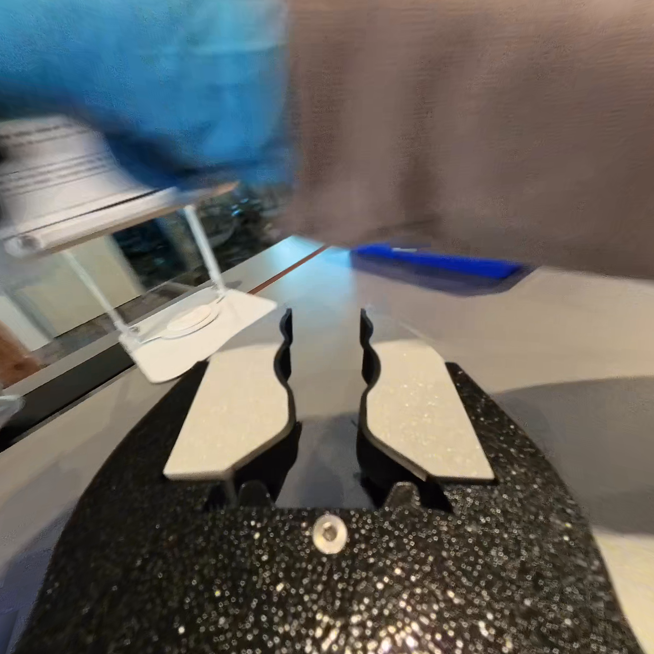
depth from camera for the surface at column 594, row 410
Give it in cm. about 16.5 cm
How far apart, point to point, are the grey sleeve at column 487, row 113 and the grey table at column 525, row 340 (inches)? about 7.9 in
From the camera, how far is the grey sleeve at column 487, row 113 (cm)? about 6.9 cm
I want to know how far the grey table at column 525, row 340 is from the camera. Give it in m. about 0.224 m
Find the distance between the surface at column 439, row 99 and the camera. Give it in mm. about 71 mm
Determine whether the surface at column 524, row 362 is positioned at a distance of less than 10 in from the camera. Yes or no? yes
